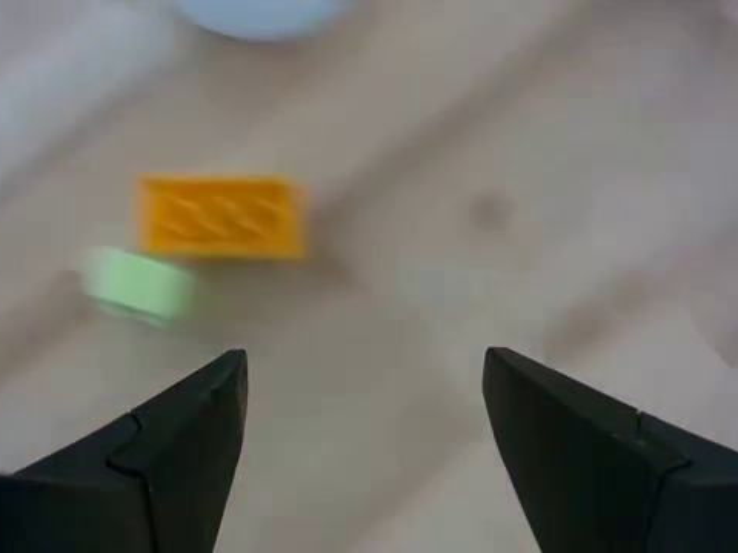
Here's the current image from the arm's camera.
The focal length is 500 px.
Input: If this photo were cut into a left photo and a right photo, which one, left or right, would the orange-yellow block at (209, 215) mostly fit into?
Output: left
Input: Where should a robot be, right or left of the orange-yellow block at (209, 215), to push it away from the side edge of the picture it's nearest?
Output: left
